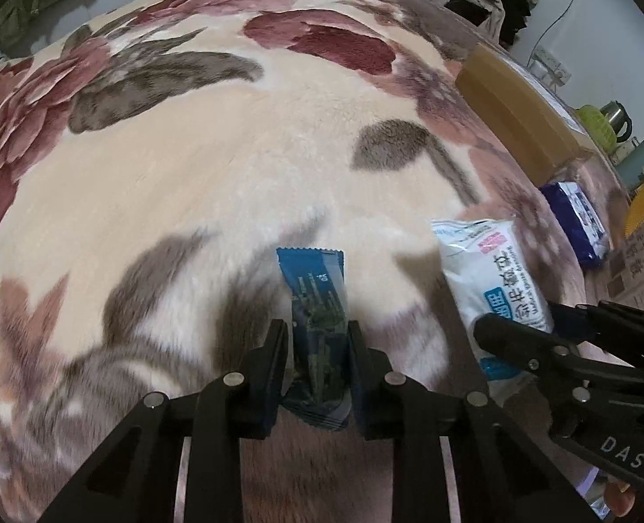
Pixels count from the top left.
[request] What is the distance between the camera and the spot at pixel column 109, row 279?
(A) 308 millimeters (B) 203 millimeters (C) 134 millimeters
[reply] C
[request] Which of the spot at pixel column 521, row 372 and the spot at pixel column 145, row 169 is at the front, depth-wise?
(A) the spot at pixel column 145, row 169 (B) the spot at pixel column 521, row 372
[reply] B
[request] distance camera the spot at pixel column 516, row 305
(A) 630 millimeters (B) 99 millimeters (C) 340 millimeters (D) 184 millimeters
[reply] B
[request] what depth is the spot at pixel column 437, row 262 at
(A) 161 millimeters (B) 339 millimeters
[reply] A
